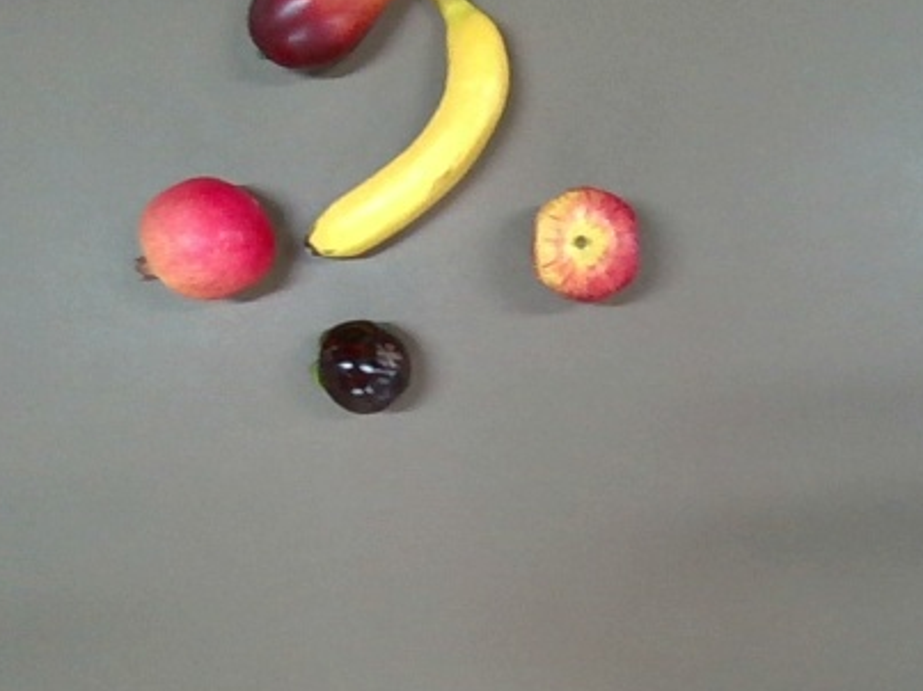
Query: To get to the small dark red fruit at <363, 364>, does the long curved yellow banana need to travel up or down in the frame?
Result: Down.
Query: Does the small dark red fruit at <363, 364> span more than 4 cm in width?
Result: Yep.
